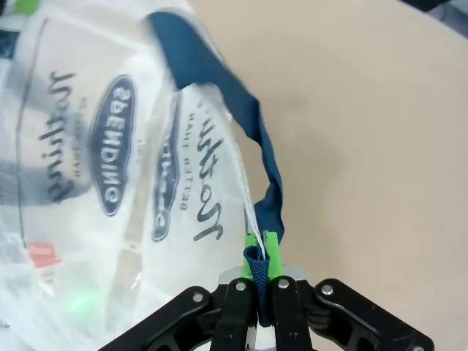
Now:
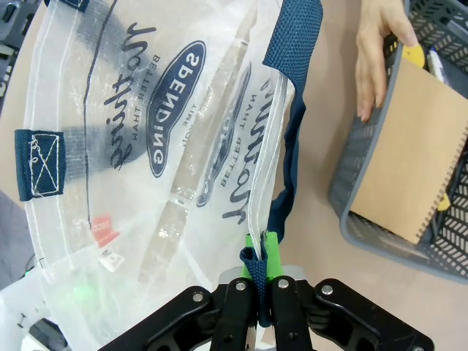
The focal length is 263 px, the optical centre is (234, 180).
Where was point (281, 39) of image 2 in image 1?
moved
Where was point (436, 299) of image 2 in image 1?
[433, 291]
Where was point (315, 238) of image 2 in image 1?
[292, 235]
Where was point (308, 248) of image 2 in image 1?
[286, 246]
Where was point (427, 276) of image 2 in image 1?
[420, 268]
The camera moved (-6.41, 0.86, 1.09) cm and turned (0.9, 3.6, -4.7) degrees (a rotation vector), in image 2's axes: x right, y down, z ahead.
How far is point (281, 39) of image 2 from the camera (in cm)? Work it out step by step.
Match in image 1: it moved, so can't triangulate
Depth by eye ≈ 9.8 cm
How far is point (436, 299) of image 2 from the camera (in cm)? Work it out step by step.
Match in image 1: (433, 291)
Lens distortion: too large to triangulate
Depth by eye ≈ 36.3 cm
